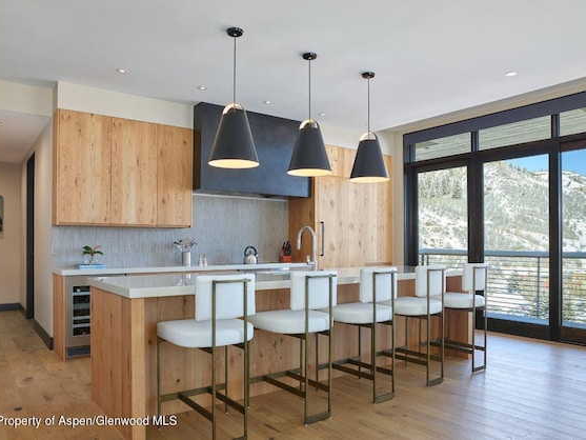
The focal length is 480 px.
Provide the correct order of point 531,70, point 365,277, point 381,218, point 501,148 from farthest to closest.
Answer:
point 381,218
point 501,148
point 531,70
point 365,277

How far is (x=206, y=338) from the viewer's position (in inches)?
102

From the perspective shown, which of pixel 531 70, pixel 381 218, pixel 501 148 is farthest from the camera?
pixel 381 218

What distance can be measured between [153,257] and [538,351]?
4334 millimetres

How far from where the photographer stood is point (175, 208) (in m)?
5.53

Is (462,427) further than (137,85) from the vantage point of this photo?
No

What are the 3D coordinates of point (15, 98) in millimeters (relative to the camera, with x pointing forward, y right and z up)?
(4905, -2830, 1238)

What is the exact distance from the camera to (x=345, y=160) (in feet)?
22.6

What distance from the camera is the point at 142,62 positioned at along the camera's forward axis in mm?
4359

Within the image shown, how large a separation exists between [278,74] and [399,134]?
3191 millimetres

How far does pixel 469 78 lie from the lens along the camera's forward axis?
486cm

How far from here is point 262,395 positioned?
138 inches

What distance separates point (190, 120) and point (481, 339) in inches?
166

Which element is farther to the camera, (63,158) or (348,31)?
(63,158)

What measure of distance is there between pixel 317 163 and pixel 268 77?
130cm

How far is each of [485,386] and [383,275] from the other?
1.24 m

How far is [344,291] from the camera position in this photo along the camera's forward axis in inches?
158

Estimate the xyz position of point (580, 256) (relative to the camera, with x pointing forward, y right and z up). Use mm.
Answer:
(5245, 3117, -394)

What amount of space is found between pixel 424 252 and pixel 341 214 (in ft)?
4.57

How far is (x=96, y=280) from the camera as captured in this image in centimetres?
327

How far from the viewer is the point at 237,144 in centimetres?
353

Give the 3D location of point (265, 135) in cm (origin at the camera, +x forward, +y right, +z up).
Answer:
(601, -34, 105)

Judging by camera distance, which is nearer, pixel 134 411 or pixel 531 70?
pixel 134 411
